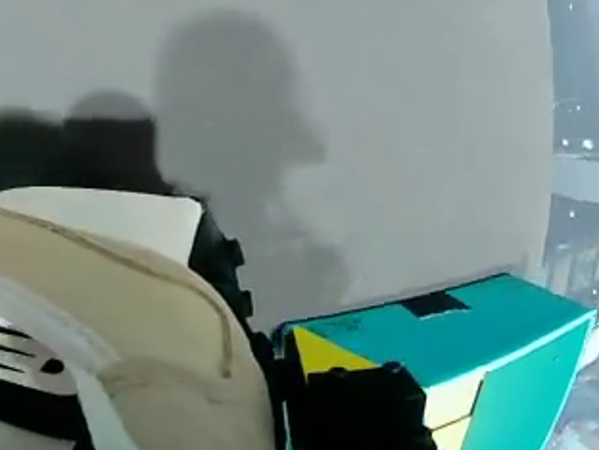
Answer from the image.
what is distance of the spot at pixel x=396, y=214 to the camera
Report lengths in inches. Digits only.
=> 15.1
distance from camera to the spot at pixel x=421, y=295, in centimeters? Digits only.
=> 42.1
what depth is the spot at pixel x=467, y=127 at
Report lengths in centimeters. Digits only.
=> 39.3
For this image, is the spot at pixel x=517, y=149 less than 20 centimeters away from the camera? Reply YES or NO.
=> NO
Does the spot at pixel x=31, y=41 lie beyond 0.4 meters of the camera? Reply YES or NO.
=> NO
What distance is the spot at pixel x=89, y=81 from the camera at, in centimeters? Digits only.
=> 26.5
